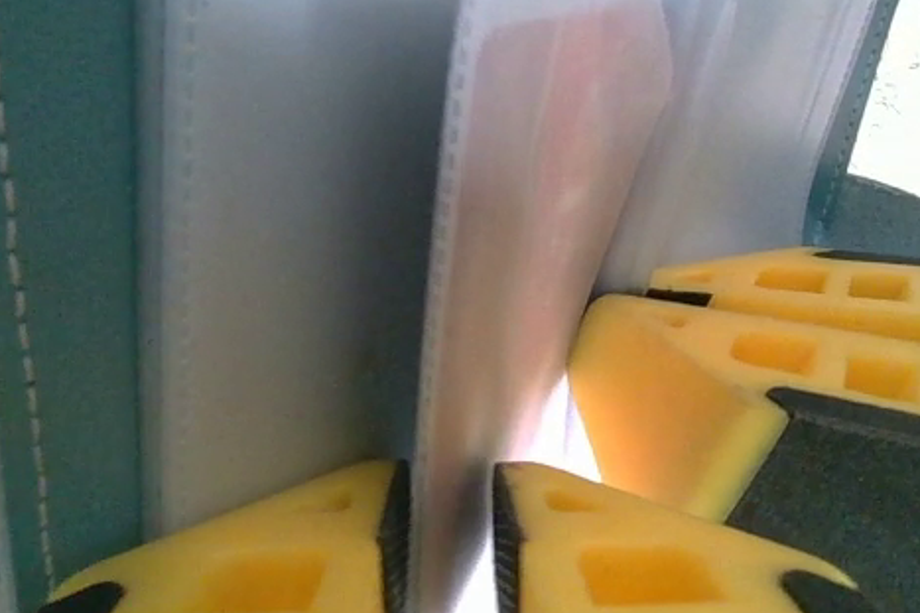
Q1. I'd like to know the vertical offset, gripper frame, from my fingers' line to the pink tint seen at <590, 117>.
A: 41 millimetres up B: 41 millimetres down
A1. A

Q2. Would moving the gripper 50 millimetres in its pointing direction leave it still before the pink tint seen at <590, 117>?
A: No B: Yes
A2. A

Q3. Does reaching the pink tint seen at <590, 117> mean moving the hand left or right?
A: right B: left
A3. A

